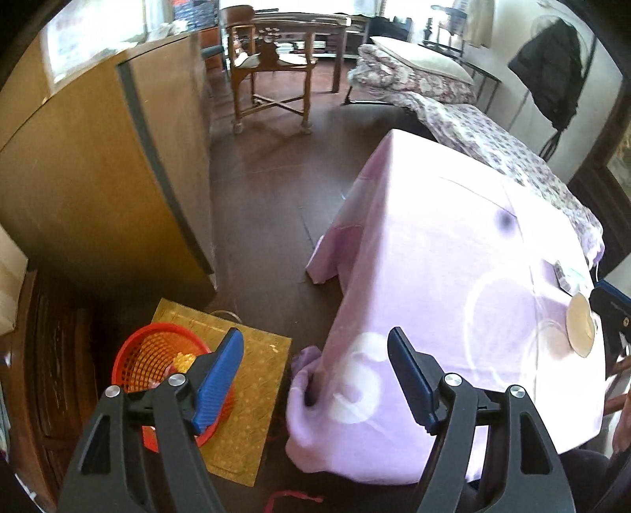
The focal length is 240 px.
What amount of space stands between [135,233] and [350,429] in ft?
1.697

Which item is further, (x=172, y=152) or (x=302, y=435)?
(x=172, y=152)

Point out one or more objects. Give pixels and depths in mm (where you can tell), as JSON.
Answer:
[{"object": "gold-patterned mat", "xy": [252, 399], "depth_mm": 425}, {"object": "round cream-coloured disc", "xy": [582, 324]}, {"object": "floral cover", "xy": [493, 134], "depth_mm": 969}, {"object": "red mesh basket", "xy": [158, 351]}, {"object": "brown cabinet", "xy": [99, 166]}, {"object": "wooden chair", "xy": [272, 67], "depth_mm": 869}]

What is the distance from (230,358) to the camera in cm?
9.6

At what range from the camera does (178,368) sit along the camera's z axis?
36.3 centimetres

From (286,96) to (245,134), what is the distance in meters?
0.693

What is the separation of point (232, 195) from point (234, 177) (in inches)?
4.95

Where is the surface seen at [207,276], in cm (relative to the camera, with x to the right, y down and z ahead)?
(-30.4, 2.2, 62.9)

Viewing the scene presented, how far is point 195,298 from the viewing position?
2.269 ft

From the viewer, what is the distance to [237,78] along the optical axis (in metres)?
0.910

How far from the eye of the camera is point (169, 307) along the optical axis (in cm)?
51.4

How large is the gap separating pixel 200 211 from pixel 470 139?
3.477ft

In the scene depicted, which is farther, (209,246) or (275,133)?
(275,133)

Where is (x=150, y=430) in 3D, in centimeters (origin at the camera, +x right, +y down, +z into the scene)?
(-27.6, 26.8, 26.4)

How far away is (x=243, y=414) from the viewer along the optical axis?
0.406m

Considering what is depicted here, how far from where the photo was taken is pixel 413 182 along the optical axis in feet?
0.961

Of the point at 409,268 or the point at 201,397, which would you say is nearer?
the point at 201,397

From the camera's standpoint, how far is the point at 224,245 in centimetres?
81.4
